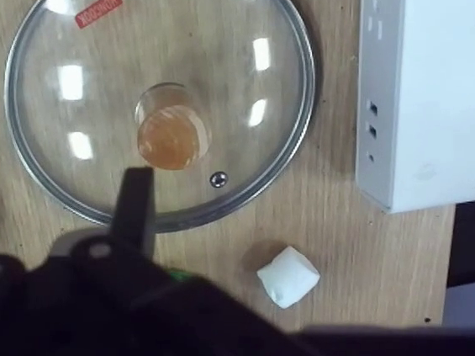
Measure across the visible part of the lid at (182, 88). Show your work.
Physical size ~ 17.0 cm
Edges: (8, 63), (312, 107)
Size in the image = sqrt((312 - 8)**2 + (107 - 63)**2) = 307 px
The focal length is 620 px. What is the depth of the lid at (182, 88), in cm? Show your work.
Depth = focal length * physical size / size in the image = 620 * 17.0 / 307 = 34.3 cm
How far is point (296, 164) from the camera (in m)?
0.38
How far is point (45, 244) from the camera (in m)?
0.38
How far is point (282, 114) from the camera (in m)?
0.36
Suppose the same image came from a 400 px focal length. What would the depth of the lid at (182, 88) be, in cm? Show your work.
Depth = focal length * physical size / size in the image = 400 * 17.0 / 307 = 22.1 cm
